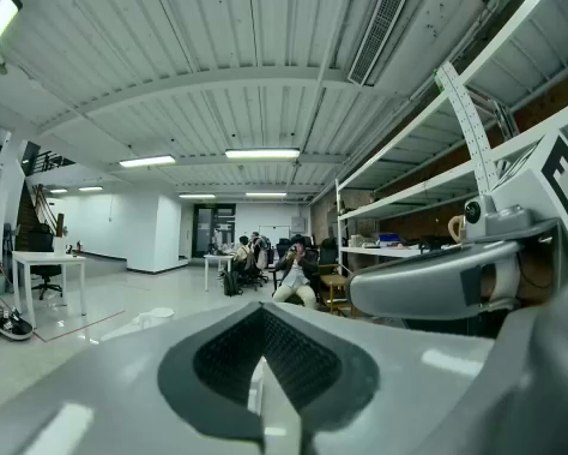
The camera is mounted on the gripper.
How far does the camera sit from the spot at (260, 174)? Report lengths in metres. 4.72 m
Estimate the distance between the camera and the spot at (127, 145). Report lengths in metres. 2.57 m
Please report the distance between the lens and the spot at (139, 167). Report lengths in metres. 3.27 m
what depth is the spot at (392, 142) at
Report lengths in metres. 1.29 m
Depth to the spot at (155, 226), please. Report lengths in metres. 4.39 m
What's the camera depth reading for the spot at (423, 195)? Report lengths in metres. 1.23 m
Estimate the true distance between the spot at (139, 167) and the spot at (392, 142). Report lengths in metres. 4.70 m
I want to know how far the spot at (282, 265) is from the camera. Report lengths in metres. 2.42 m
